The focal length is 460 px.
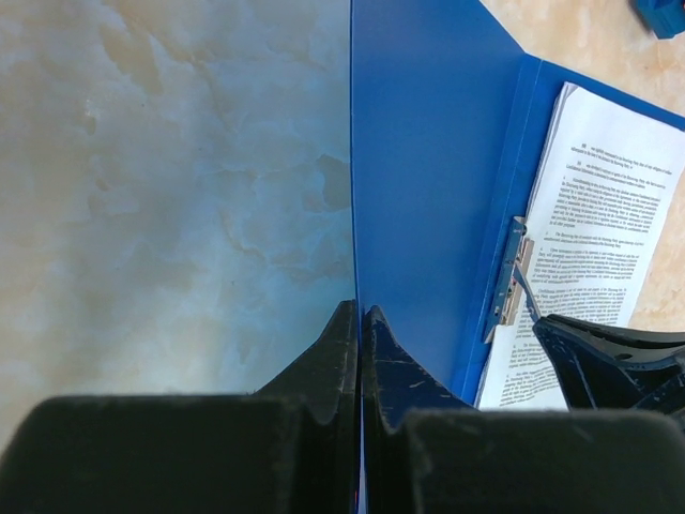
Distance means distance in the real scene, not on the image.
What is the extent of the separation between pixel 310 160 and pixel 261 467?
0.21 metres

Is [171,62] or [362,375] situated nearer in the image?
[362,375]

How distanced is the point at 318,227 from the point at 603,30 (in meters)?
0.26

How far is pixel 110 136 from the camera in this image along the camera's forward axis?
0.18 meters

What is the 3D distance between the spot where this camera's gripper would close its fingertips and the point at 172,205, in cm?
10.5

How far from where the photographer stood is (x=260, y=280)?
23.7 cm

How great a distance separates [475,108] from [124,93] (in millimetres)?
194

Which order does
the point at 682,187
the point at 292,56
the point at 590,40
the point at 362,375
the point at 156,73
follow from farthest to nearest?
the point at 682,187
the point at 590,40
the point at 292,56
the point at 156,73
the point at 362,375

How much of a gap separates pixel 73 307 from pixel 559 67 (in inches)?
12.61

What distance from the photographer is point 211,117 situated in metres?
0.20

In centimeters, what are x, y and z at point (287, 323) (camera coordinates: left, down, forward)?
(3.0, 3.7, 25.4)

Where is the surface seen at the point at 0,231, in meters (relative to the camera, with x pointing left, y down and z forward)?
(0.127, -0.009, 0.174)

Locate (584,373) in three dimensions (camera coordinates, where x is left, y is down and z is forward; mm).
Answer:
(-143, 69, 267)

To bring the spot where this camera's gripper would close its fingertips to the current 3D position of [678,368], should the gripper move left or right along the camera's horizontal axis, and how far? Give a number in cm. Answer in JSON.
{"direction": "right", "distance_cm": 14.9}

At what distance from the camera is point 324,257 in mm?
254

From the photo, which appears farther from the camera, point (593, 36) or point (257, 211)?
point (593, 36)

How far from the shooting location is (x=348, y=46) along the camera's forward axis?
0.738 ft

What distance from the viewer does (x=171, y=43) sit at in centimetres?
18.5

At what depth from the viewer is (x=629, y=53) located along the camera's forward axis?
347 mm

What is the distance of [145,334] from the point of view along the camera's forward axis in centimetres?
21.4

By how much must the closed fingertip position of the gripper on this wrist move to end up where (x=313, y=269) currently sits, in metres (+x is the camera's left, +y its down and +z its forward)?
(0.021, -0.013, 0.103)

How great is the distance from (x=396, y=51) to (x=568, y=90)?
0.506 ft

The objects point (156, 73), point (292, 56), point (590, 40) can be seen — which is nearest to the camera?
point (156, 73)

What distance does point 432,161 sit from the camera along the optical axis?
0.27 meters

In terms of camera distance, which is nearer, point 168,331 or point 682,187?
point 168,331

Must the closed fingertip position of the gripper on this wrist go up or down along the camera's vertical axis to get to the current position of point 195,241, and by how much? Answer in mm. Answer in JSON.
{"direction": "up", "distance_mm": 26}

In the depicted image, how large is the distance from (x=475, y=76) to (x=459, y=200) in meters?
0.07
